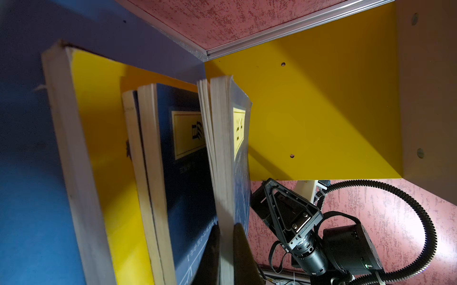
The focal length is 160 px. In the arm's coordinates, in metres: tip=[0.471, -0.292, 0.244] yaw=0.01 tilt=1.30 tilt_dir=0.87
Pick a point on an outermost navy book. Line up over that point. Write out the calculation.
Outermost navy book: pixel (222, 152)
Where the gripper would land: (177, 231)
Offset right in the image ≈ -0.026 m, after correcting for the viewing angle (in raw pixels, the point is right of the landing spot)
Offset up in the image ≈ 0.038 m
Image right, in the arm's axes = (cos(yaw), sin(yaw)) = (cos(0.01), sin(0.01)) = (1.000, 0.010)
Image up, in the arm's axes = (-sin(yaw), cos(yaw)) = (-0.010, 1.000)
Move = offset right * image right + offset up * image up = -0.026 * (1.000, 0.010) + 0.038 * (-0.010, 1.000) = (-0.026, 0.038) m
New position = tip + move = (0.471, -0.292) + (-0.026, 0.038) = (0.445, -0.254) m
Length of the move = sqrt((-0.026)^2 + 0.038^2) = 0.046 m
Lined up before moving (within 0.02 m)? 0.046 >= 0.02, so no
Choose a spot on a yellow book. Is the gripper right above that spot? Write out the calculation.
Yellow book: pixel (98, 123)
Where the gripper would land: (177, 231)
Offset right in the image ≈ -0.053 m
Offset up in the image ≈ 0.053 m
Image right, in the arm's axes = (cos(yaw), sin(yaw)) = (cos(0.01), sin(0.01)) = (1.000, 0.010)
Image up, in the arm's axes = (-sin(yaw), cos(yaw)) = (-0.010, 1.000)
Move = offset right * image right + offset up * image up = -0.053 * (1.000, 0.010) + 0.053 * (-0.010, 1.000) = (-0.054, 0.052) m
New position = tip + move = (0.471, -0.292) + (-0.054, 0.052) = (0.417, -0.240) m
Length of the move = sqrt((-0.054)^2 + 0.052^2) = 0.075 m
Lined up (within 0.02 m)? 0.075 >= 0.02, so no
